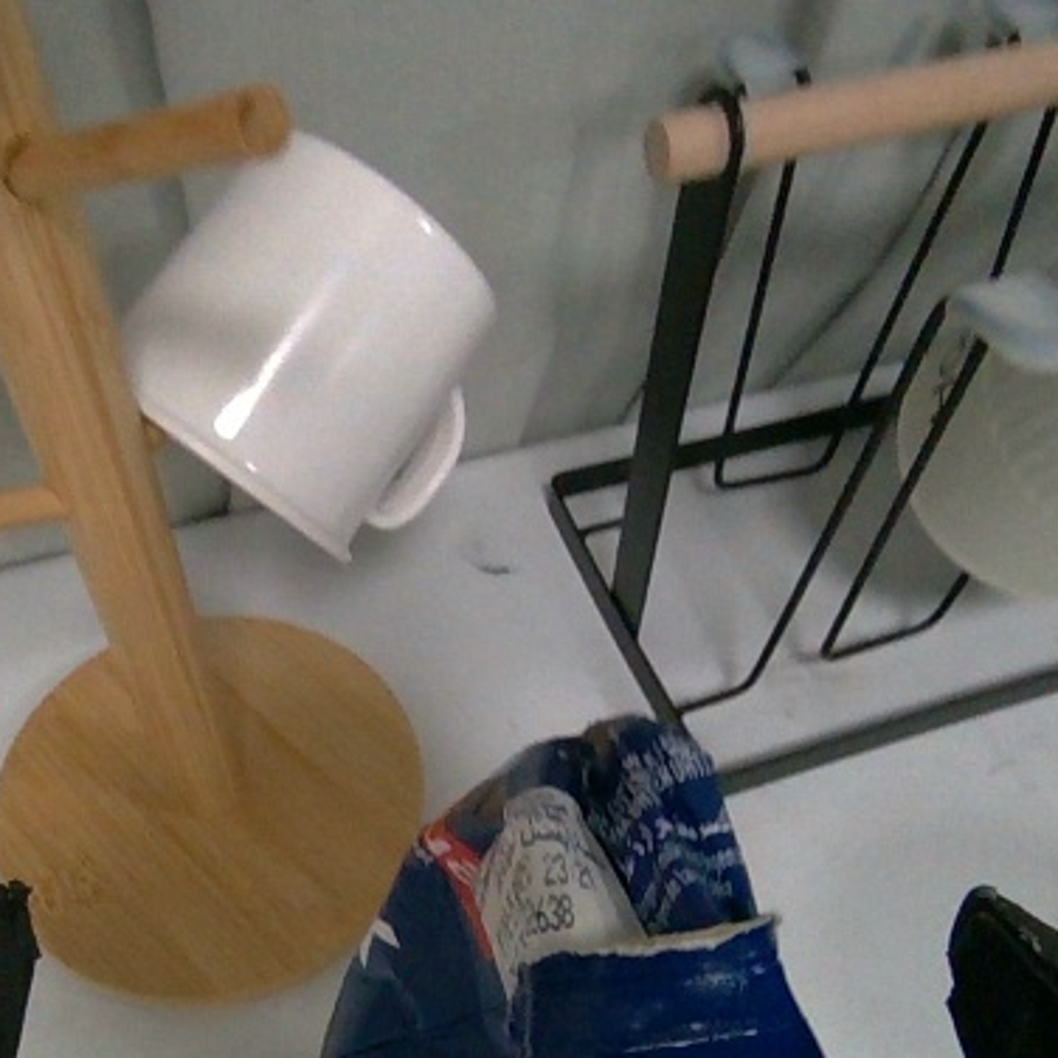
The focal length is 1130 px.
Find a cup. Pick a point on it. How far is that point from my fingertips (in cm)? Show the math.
Where the fingertips would meet: at (467, 895), depth ≈ 10.2 cm
Cup: at (302, 339), depth ≈ 22.2 cm
Ahead = object depth - fingertip depth = 22.2 - 10.2 = 12.0 cm
Right of the fingertips ≈ -2.2 cm
Down from the fingertips ≈ -8.5 cm
Distance = sqrt(ahead^2 + right^2 + down^2) = sqrt(12.0^2 + (-2.2)^2 + (-8.5)^2) = 14.9 cm
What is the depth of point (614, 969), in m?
0.09
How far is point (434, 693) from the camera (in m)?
0.36
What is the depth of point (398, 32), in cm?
25.2
